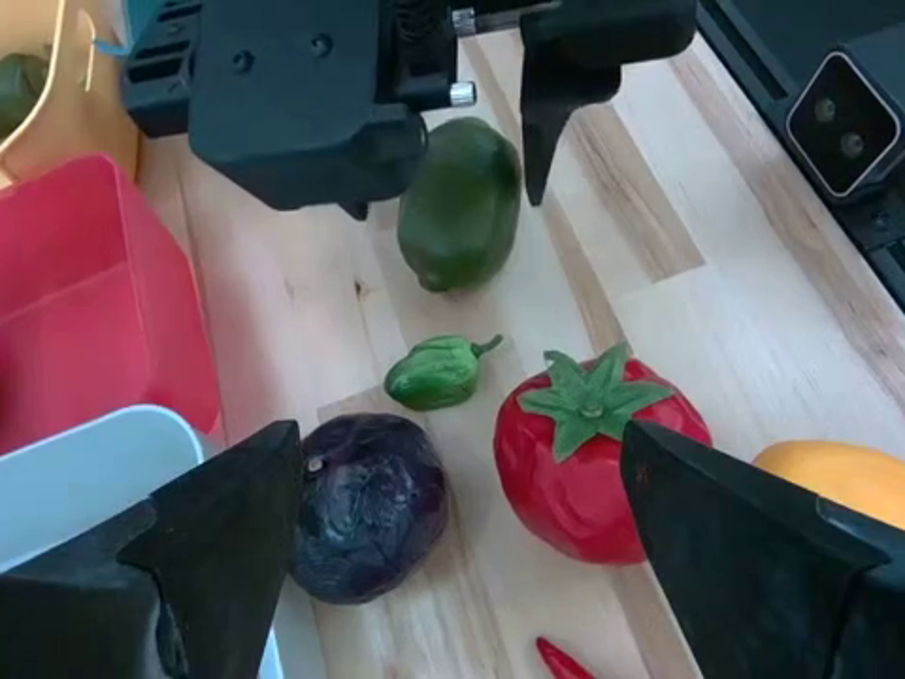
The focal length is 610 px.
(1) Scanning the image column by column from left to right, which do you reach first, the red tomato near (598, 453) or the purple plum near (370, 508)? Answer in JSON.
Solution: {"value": "the purple plum"}
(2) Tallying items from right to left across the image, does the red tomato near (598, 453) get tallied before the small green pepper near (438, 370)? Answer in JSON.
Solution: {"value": "yes"}
